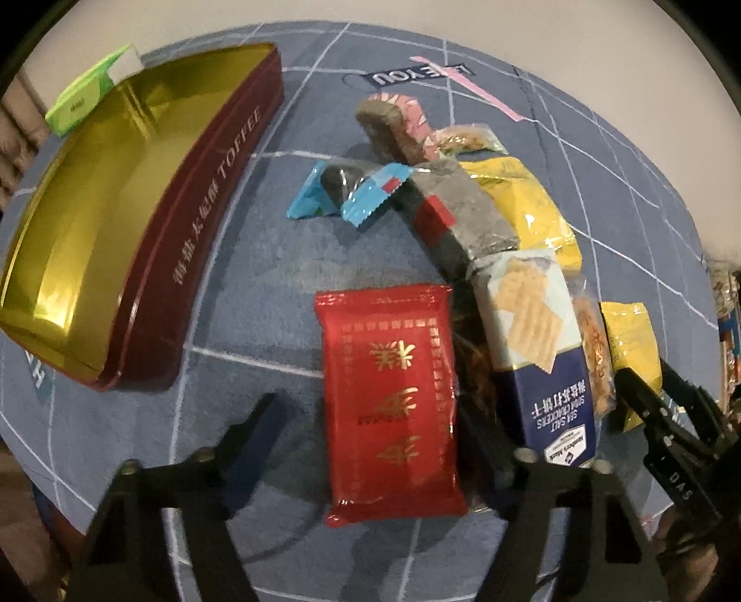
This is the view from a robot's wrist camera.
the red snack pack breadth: 0.050 m.
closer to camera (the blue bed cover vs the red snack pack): The red snack pack.
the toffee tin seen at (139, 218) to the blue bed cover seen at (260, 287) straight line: 0.106 m.
